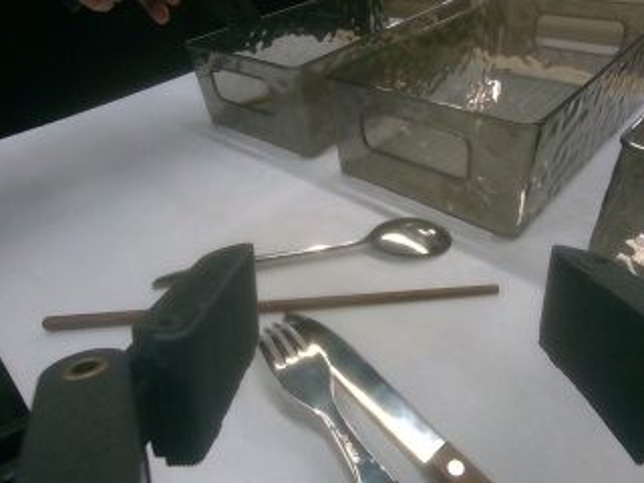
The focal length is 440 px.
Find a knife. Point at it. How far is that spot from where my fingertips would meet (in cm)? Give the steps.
Where the fingertips would meet: at (393, 275), depth ≈ 11.2 cm
Knife: at (371, 389), depth ≈ 19.7 cm
Forward = object depth - fingertip depth = 19.7 - 11.2 = 8.5 cm
Right of the fingertips ≈ -0.3 cm
Down from the fingertips ≈ 5.8 cm
Distance = √(forward² + right² + down²) = √(8.5² + (-0.3)² + 5.8²) = 10.3 cm
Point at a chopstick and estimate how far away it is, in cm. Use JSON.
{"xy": [101, 318], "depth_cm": 24.7}
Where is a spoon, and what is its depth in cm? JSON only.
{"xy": [405, 236], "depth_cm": 28.1}
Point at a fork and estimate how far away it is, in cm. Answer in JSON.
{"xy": [298, 367], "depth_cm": 19.5}
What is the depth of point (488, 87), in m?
0.45
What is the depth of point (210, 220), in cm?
31.4
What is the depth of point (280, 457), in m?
0.18
